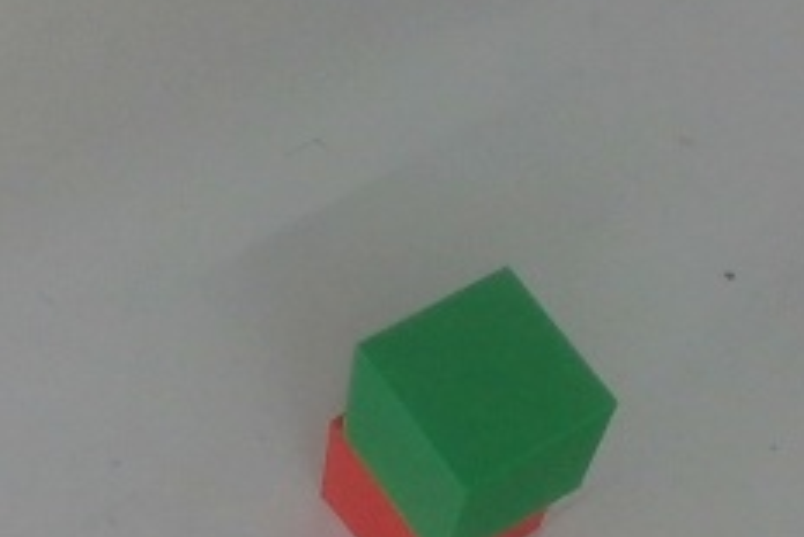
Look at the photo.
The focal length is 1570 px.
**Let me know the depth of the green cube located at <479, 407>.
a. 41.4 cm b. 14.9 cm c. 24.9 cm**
a. 41.4 cm

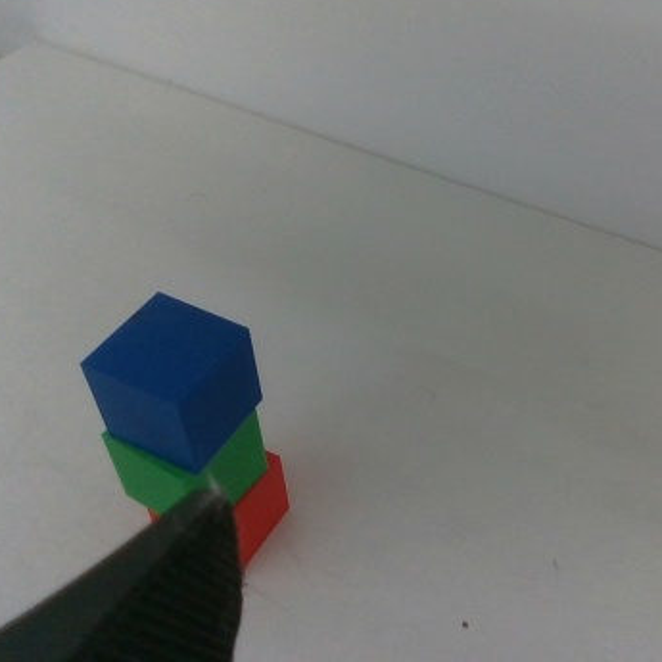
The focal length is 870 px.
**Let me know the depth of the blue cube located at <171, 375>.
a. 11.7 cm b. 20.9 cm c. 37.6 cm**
c. 37.6 cm

